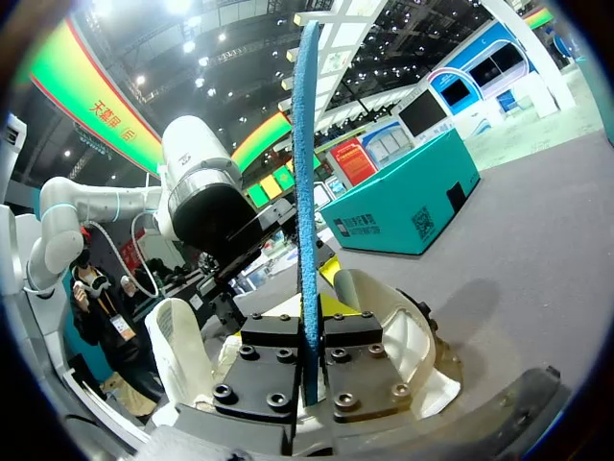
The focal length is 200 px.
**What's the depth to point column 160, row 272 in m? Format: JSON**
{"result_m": 1.68}

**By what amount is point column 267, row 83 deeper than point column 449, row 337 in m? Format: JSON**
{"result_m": 5.36}

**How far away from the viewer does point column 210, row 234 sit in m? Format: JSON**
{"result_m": 0.17}

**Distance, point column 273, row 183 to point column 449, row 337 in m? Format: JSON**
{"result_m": 7.67}

